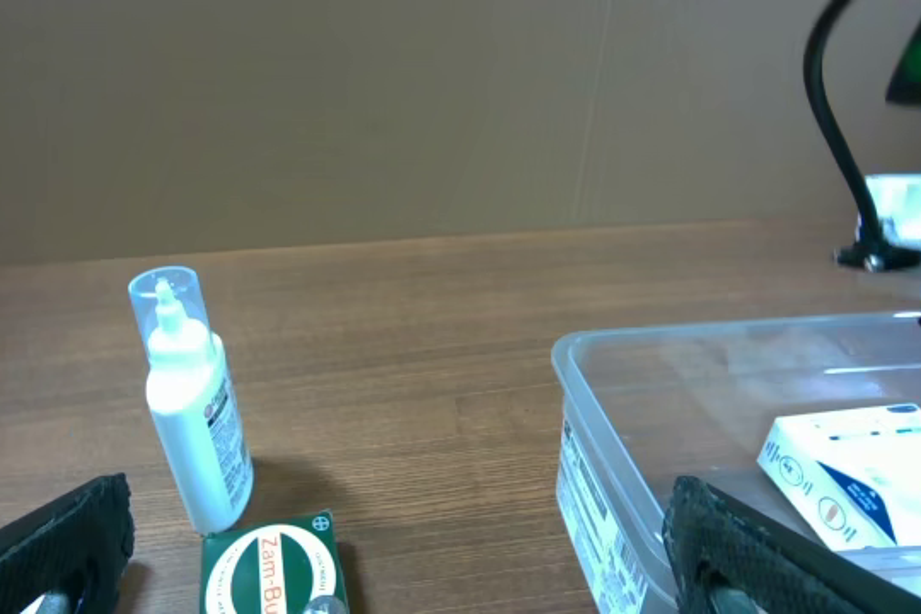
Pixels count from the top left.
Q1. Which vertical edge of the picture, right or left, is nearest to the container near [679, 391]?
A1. right

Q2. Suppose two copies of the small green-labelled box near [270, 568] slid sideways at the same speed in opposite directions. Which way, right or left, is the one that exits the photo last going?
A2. right

